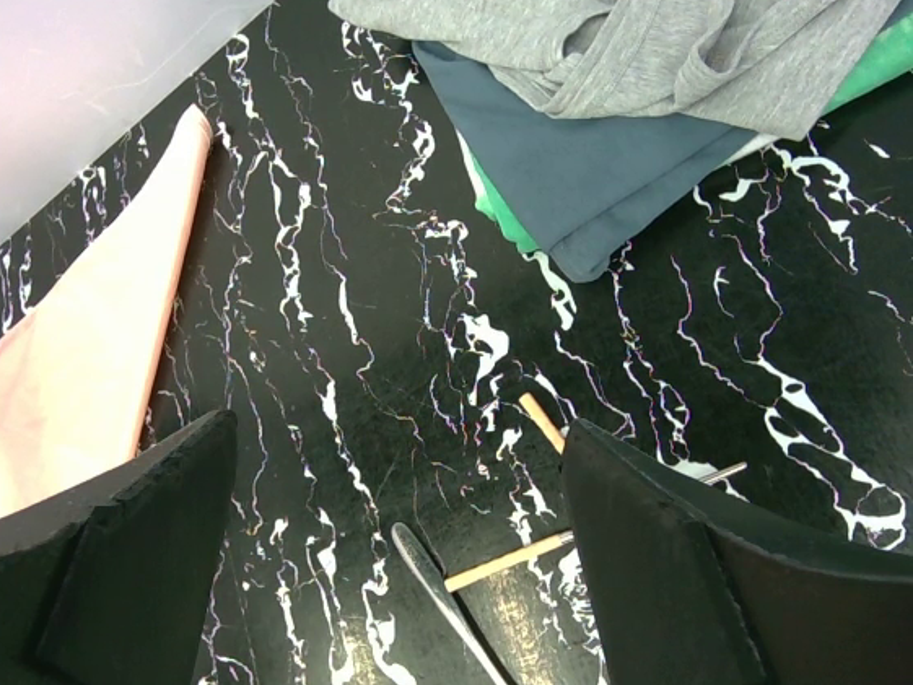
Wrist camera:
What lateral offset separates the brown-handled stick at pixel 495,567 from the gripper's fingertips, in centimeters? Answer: Right by 5.8 cm
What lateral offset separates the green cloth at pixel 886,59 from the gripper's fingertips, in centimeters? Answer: Right by 22.6 cm
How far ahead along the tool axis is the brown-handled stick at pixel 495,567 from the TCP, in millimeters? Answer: Roughly 60 mm
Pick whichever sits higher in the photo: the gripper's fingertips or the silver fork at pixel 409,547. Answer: The gripper's fingertips
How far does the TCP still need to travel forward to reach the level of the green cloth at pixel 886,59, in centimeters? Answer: Roughly 20.5 cm
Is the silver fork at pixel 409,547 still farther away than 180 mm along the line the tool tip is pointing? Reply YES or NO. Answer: NO
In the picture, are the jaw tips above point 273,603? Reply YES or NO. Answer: YES
